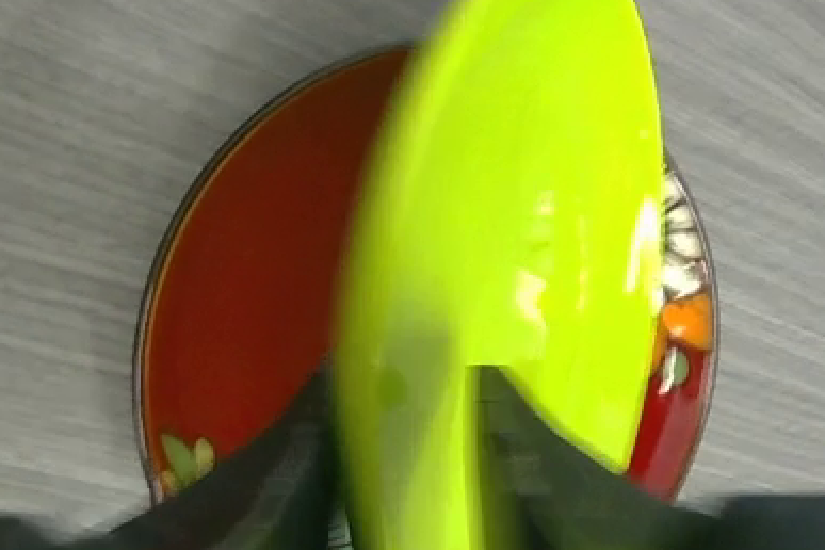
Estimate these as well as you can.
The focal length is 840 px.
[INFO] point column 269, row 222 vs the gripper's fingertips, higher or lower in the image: higher
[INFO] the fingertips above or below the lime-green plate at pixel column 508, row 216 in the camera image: below
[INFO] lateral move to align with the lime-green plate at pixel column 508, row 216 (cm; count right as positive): 2.0
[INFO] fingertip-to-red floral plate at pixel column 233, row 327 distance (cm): 5.5
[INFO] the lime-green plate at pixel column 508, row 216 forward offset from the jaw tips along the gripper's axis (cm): 4.1
